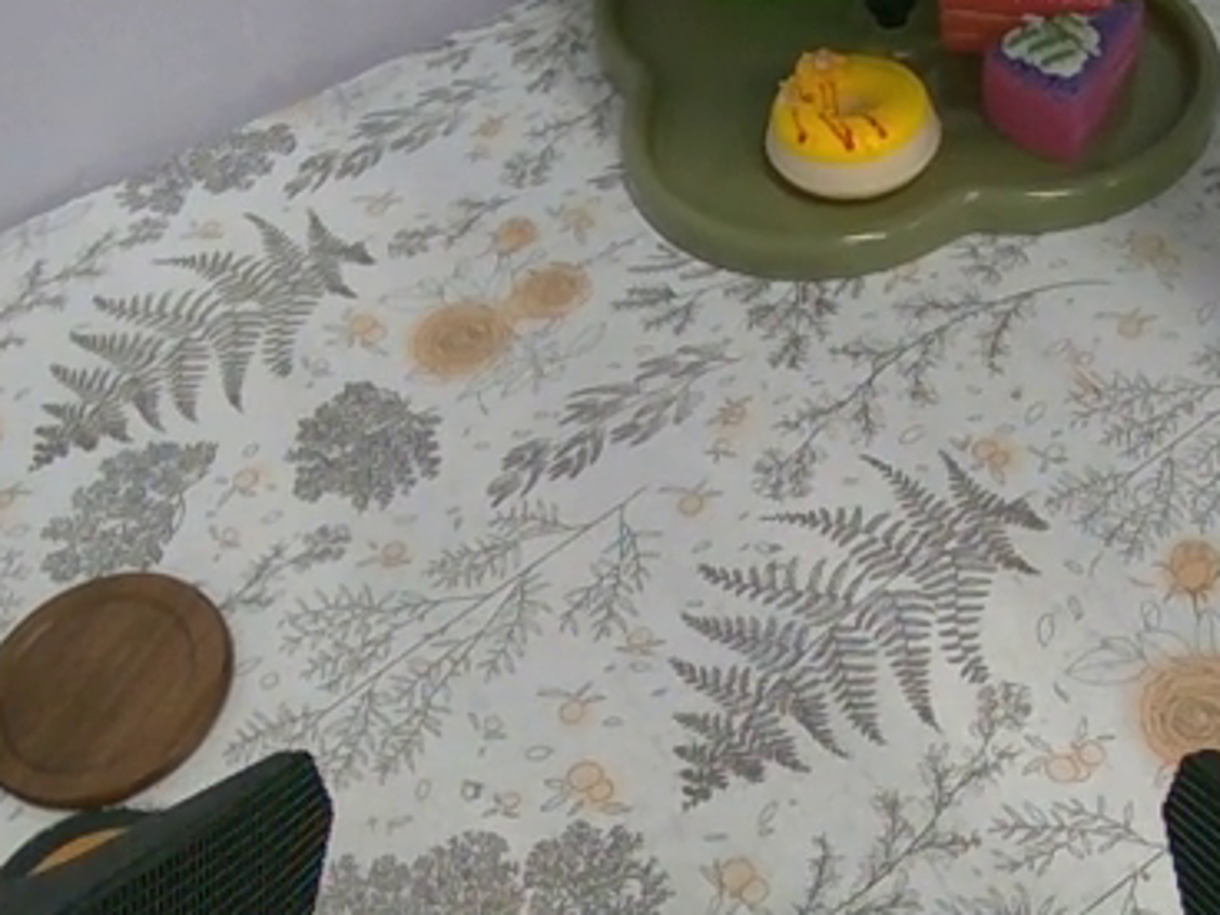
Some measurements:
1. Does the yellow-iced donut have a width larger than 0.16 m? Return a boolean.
false
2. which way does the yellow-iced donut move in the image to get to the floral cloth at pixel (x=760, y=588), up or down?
down
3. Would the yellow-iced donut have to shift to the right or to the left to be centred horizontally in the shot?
left
